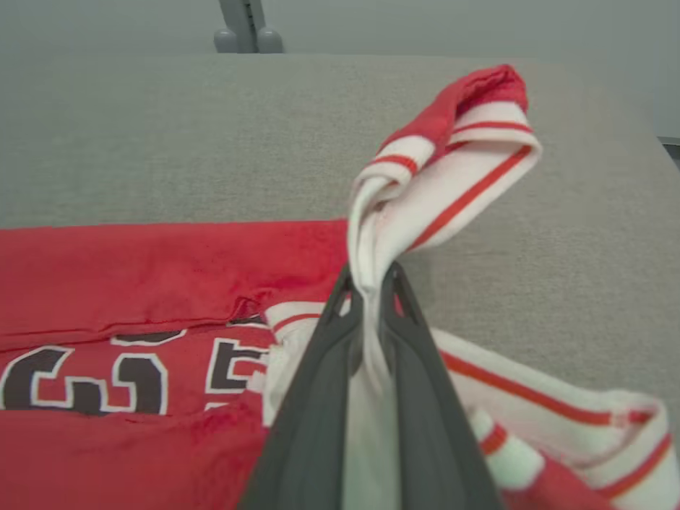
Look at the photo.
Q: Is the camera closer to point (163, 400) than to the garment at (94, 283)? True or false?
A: true
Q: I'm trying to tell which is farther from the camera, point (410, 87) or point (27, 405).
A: Looks like point (410, 87).
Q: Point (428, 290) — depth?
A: Roughly 197 millimeters.
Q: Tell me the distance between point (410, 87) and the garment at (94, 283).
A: Straight line: 267 millimeters.
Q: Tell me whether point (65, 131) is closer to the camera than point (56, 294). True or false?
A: false
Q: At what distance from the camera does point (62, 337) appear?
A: Maybe 180 millimeters.
